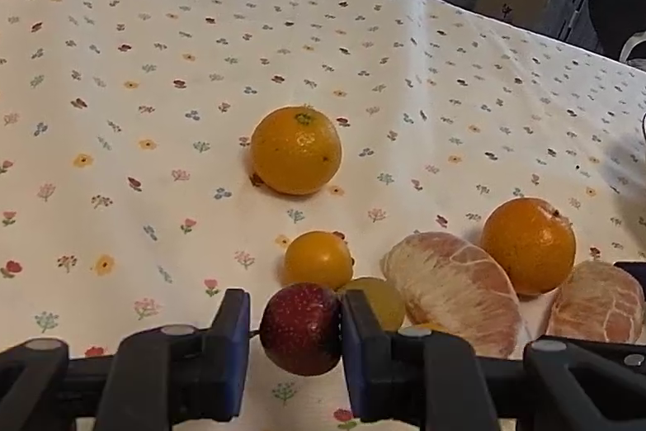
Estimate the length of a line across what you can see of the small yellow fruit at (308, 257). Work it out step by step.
Physical size ≈ 2.4 cm
Endpoints: (284, 254), (352, 263)
Size in pixels = sqrt((352 - 284)^2 + (263 - 254)^2) = 69 px
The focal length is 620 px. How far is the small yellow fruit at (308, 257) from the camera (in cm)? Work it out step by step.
Depth = focal length * physical size / size in pixels = 620 * 2.4 / 69 = 21.6 cm
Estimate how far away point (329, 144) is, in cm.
26.0
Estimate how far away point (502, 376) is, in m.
0.10
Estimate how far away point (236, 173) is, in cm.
27.0
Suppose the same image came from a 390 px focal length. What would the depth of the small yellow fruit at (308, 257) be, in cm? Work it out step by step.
Depth = focal length * physical size / size in pixels = 390 * 2.4 / 69 = 13.6 cm
